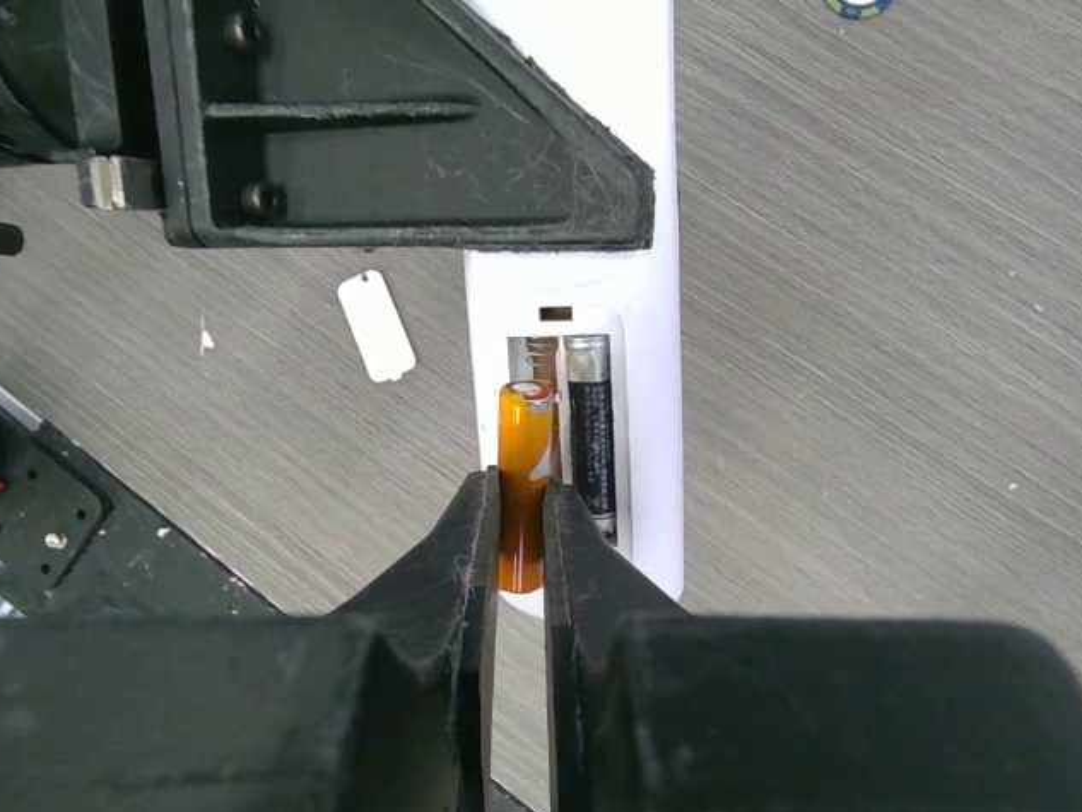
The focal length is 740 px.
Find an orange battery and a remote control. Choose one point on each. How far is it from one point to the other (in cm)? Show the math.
Orange battery: pixel (522, 464), depth ≈ 13.7 cm
Remote control: pixel (646, 257), depth ≈ 14.3 cm
Gap in the image plane ≈ 4.6 cm
Depth gap = 14.3 − 13.7 = 0.6 cm
Distance = √(gap in the image plane² + depth gap²) = √(4.6² + 0.6²) = 4.6 cm
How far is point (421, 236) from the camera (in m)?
0.14
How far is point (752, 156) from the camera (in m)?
0.39
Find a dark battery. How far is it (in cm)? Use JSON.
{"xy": [593, 436], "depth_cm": 15.2}
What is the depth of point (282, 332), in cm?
42.5
